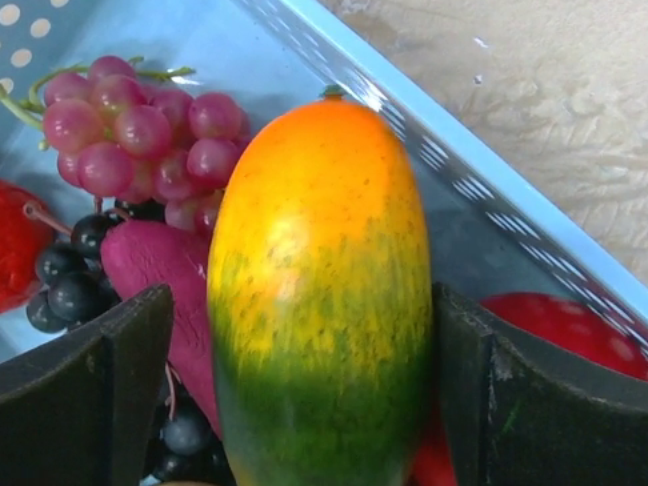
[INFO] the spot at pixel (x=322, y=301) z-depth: 0.112 meters
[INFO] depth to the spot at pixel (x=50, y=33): 0.205 meters
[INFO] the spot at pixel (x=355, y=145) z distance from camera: 0.120 meters
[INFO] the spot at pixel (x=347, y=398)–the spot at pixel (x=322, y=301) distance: 0.022 meters
